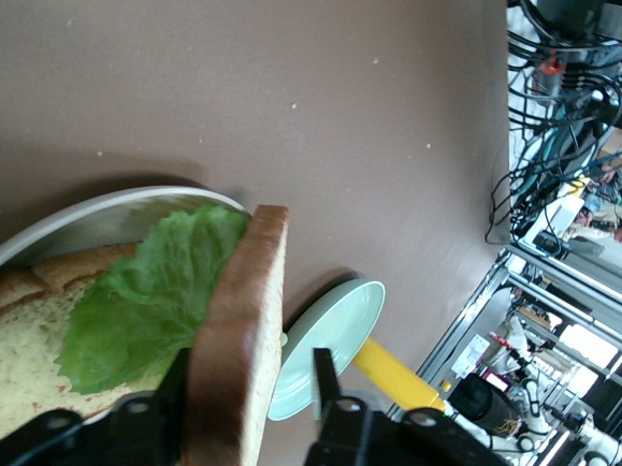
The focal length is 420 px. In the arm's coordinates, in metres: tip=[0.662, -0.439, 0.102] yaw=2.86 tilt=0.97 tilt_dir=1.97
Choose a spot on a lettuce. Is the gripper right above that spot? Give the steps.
Lettuce: pixel (141, 312)
Where the gripper would land: (141, 248)
Offset right in the picture ≈ -0.021 m
Offset up in the picture ≈ 0.007 m (as if seen from straight overhead; perspective puts the point's pixel below the landing spot)
Picture right, in the arm's axes = (cos(yaw), sin(yaw)) = (cos(2.86), sin(2.86)) = (-0.961, 0.278)
Picture up, in the arm's axes = (-sin(yaw), cos(yaw)) = (-0.278, -0.961)
Move = offset right · picture right + offset up · picture up = -0.021 · (-0.961, 0.278) + 0.007 · (-0.278, -0.961) = (0.018, -0.013) m
New position = tip + move = (0.662, -0.439) + (0.018, -0.013) = (0.680, -0.452) m
Length of the move = √(0.018² + (-0.013)²) = 0.022 m
Lined up (within 0.02 m)? 0.022 ≥ 0.02, so no
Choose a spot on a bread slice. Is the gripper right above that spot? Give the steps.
Bread slice: pixel (233, 368)
Where the gripper would land: (141, 248)
Offset right in the picture ≈ -0.015 m (as if seen from straight overhead; perspective puts the point's pixel right of the landing spot)
Offset up in the picture ≈ 0.045 m (as if seen from straight overhead; perspective puts the point's pixel below the landing spot)
Picture right, in the arm's axes = (cos(yaw), sin(yaw)) = (cos(2.86), sin(2.86)) = (-0.961, 0.278)
Picture up, in the arm's axes = (-sin(yaw), cos(yaw)) = (-0.278, -0.961)
Move = offset right · picture right + offset up · picture up = -0.015 · (-0.961, 0.278) + 0.045 · (-0.278, -0.961) = (0.002, -0.047) m
New position = tip + move = (0.662, -0.439) + (0.002, -0.047) = (0.664, -0.486) m
Length of the move = √(0.002² + (-0.047)²) = 0.047 m
Lined up (within 0.02 m)? 0.047 ≥ 0.02, so no
